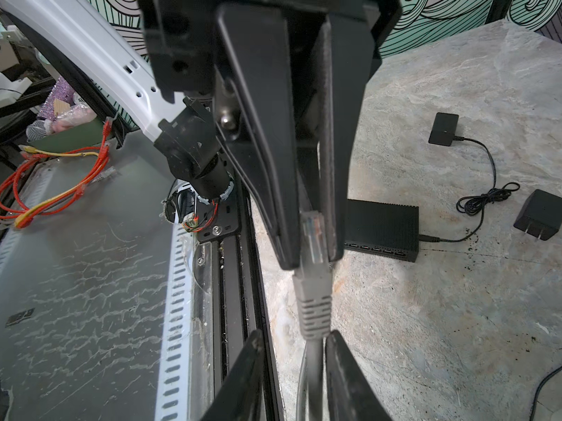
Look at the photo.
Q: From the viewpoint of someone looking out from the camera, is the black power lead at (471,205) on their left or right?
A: Right.
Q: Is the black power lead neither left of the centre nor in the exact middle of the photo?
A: Yes.
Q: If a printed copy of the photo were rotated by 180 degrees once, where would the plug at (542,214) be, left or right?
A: Left.
